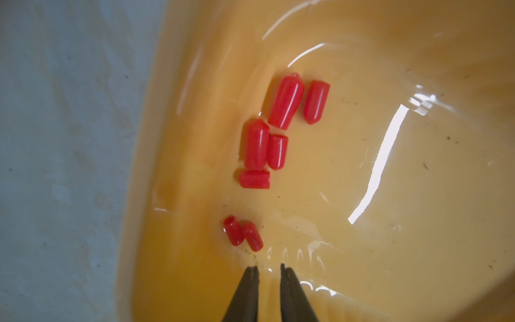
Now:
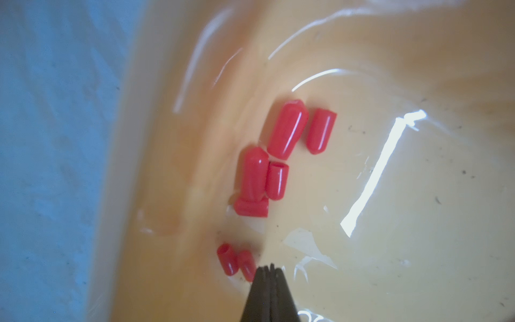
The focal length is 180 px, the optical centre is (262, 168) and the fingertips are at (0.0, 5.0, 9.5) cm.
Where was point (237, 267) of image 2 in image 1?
[243, 238]
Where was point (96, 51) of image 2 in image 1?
[106, 44]
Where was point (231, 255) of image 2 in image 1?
[236, 227]
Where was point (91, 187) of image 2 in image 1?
[103, 171]
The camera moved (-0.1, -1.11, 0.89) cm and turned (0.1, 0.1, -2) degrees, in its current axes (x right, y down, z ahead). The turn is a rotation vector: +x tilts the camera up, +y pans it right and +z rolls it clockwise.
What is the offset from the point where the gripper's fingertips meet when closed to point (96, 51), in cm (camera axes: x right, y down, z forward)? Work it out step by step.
Match in image 1: (106, 44)
Lens distortion: small
Without the rotation = (106, 44) rotated by (-0.1, -0.1, 2) degrees = (110, 39)
Parallax in x = 110 - 96 = 14 px
Pixels from centre = 110 - 262 = -152 px
Depth = (focal length * move right - pixels from centre * move ahead) / parallax = (180 * (-0.1) - (-152) * 0.89) / 14 = (-18 - (-135.28)) / 14 = 117.28 / 14 = 8.4 cm
Right of the camera ≈ -7.7 cm
Down from the camera ≈ -5.1 cm
Offset = (right, down, depth) - fingertips = (-7.7, -5.1, 8.4) - (0.0, 5.0, 9.5) = (-7.7, -10.1, -1.1) cm
Between the fingers? no
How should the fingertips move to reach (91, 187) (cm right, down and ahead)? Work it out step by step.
Match in image 1: (103, 171)
Lens distortion: small
Without the rotation = (103, 171) rotated by (-0.1, -0.1, 2) degrees = (102, 166)
Parallax in y = 166 - 187 = -21 px
Pixels from centre = 166 - 168 = -2 px
Depth = (focal length * move down - pixels from centre * move ahead) / parallax = (180 * (-1.11) - (-2) * 0.89) / (-21) = (-199.8 - (-1.78)) / (-21) = -198.02 / (-21) = 9.4 cm
Right of the camera = (x - centre x) * depth / focal length = (91 - 262) * 9.4 / 180 = -8.9 cm
Down from the camera = (y - centre y) * depth / focal length = (187 - 168) * 9.4 / 180 = 1.0 cm
Offset = (right, down, depth) - fingertips = (-8.9, 1.0, 9.4) - (0.0, 5.0, 9.5) = (-8.9, -4.0, -0.1) cm
Between the fingers? no
